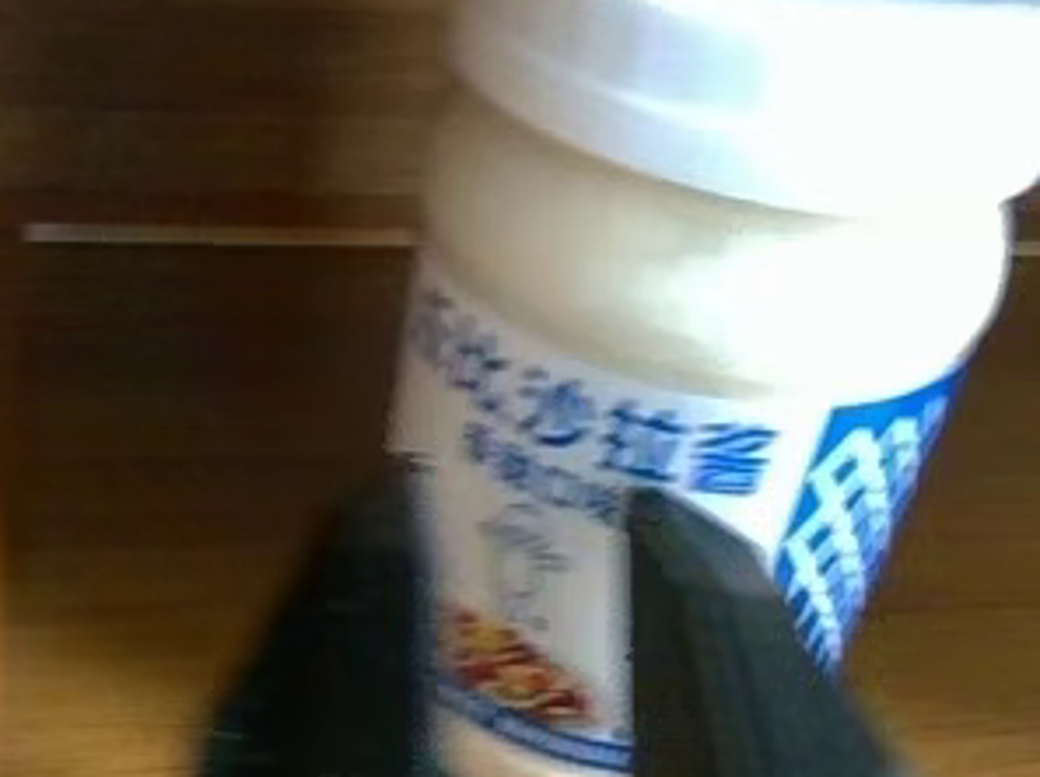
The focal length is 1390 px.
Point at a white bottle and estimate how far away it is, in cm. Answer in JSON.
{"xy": [737, 145], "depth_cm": 11.0}
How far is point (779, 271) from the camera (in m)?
0.116
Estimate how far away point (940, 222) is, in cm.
11.9
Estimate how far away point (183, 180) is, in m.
0.261
